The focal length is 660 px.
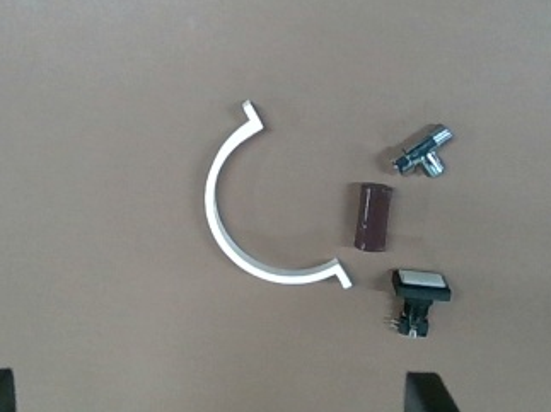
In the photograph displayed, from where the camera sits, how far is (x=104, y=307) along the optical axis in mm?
665

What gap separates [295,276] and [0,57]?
1.149 ft

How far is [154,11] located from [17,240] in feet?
0.864

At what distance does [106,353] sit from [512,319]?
0.407 metres

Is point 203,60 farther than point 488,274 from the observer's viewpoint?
No

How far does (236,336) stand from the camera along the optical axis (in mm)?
672

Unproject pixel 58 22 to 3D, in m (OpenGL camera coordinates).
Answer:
(-0.204, 0.172, -0.603)

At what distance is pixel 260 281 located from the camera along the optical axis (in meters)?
0.660

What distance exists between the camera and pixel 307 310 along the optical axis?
2.186 feet

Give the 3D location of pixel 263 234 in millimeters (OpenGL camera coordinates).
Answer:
(-12, -27, -649)

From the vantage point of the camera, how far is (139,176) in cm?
63.5

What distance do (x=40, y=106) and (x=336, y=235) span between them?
312 millimetres

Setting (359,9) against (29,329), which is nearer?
(359,9)

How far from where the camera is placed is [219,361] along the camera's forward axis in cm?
67.8

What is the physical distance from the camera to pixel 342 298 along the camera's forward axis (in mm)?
664

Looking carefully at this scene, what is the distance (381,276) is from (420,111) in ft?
0.543

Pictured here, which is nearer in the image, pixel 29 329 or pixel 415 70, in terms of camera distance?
pixel 415 70

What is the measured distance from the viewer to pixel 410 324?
0.652 metres

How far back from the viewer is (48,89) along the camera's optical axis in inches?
24.26

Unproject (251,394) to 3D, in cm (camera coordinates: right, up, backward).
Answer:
(-2.5, -19.1, -68.6)

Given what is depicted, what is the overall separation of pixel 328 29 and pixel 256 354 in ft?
1.077
